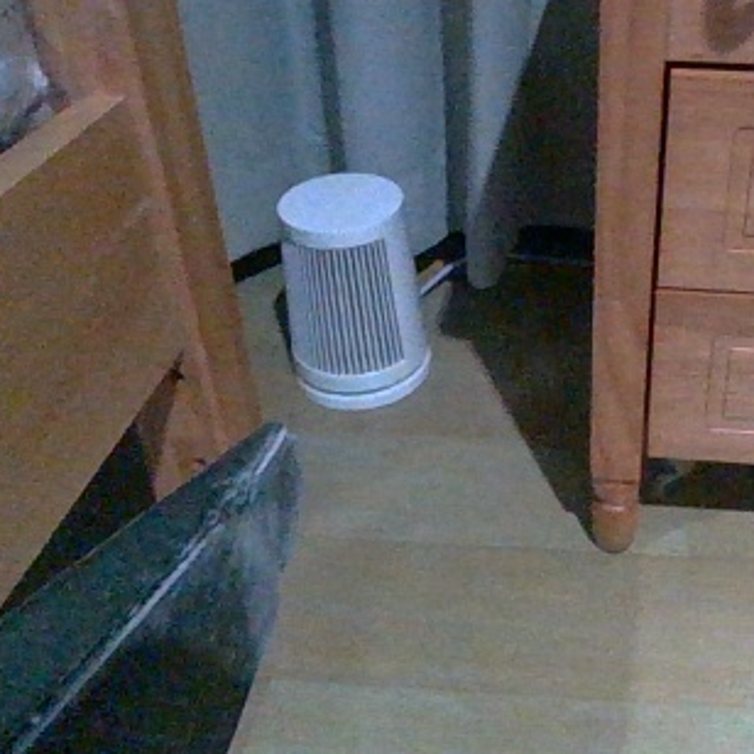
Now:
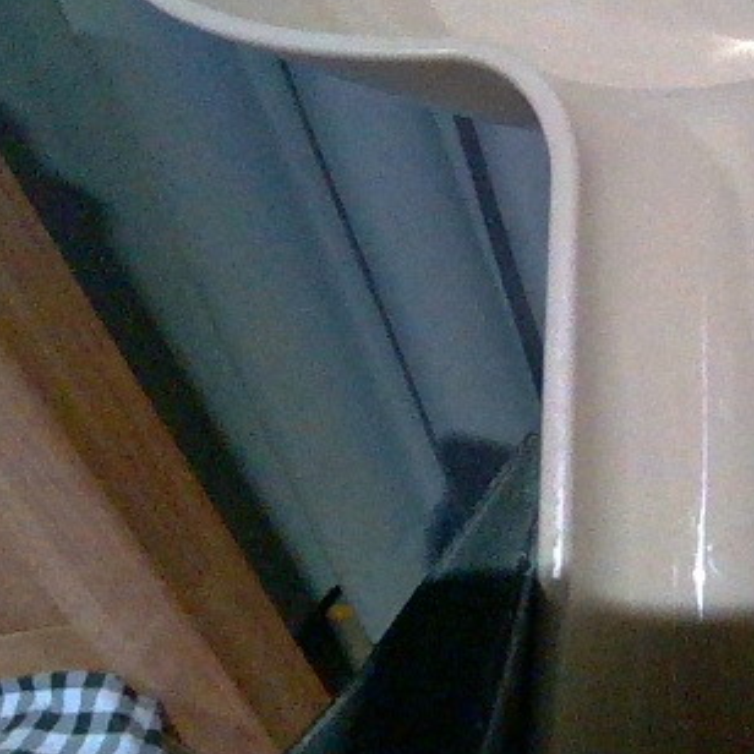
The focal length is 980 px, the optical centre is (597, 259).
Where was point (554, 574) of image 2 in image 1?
moved
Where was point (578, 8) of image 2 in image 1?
out of view
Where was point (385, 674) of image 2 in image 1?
on the gripper
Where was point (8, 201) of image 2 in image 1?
out of view
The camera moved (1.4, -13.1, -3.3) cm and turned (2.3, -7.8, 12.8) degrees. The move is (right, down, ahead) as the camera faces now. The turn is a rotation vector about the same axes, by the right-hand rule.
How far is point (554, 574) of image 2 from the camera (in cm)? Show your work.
Same point in image 1: it moved, so can't triangulate
Estimated depth ~ 8.0 cm
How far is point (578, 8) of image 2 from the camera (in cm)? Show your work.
Same point in image 1: out of view, so can't triangulate
Estimated depth ~ 18.5 cm
